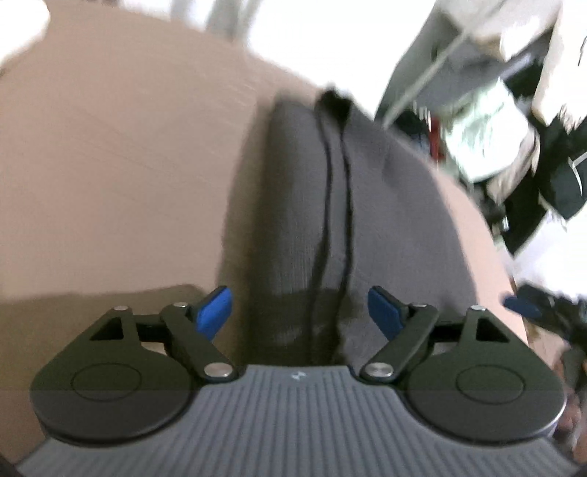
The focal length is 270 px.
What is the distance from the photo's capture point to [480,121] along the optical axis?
3.064 ft

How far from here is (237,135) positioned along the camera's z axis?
0.263m

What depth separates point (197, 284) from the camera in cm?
16.5

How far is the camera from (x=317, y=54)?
0.649 meters

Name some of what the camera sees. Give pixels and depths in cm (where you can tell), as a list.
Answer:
- dark bag (565, 184)
- tan table (109, 165): 16.7 cm
- dark grey garment (301, 205)

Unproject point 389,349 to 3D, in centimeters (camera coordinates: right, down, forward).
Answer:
(2.7, 3.5, 7.2)

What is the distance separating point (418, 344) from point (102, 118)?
0.273 metres

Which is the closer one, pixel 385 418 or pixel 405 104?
pixel 385 418

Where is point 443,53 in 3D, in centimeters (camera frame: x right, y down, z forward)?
(55.5, -68.1, 75.1)

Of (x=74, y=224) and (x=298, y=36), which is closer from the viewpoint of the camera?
(x=74, y=224)

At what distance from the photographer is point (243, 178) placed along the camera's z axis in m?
0.236

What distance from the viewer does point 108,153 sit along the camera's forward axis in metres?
0.169

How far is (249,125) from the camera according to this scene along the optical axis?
283 millimetres

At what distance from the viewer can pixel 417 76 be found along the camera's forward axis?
34.97 inches

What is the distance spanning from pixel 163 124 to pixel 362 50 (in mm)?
701

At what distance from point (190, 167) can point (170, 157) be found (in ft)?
0.064

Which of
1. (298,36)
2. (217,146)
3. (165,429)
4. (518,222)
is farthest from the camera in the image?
(518,222)

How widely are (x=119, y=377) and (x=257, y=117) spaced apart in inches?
11.96
